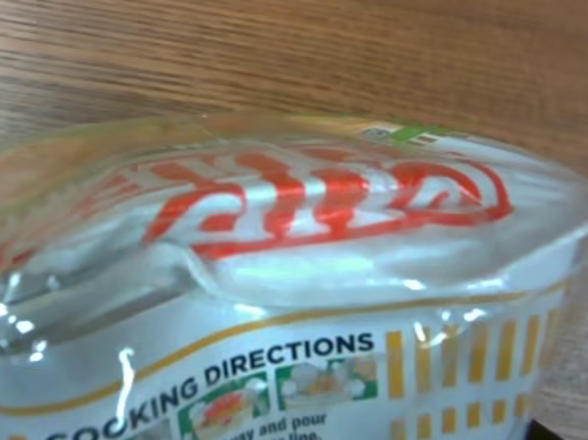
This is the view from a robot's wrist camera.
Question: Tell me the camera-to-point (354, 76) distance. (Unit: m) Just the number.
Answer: 0.201

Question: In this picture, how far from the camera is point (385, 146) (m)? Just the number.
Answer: 0.200

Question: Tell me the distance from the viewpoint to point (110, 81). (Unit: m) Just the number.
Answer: 0.189

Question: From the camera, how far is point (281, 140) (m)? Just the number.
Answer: 0.195

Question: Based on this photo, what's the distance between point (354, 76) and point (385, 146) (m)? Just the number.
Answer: 0.030

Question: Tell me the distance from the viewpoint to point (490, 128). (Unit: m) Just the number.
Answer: 0.207

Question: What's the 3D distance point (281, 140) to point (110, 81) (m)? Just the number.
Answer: 0.070

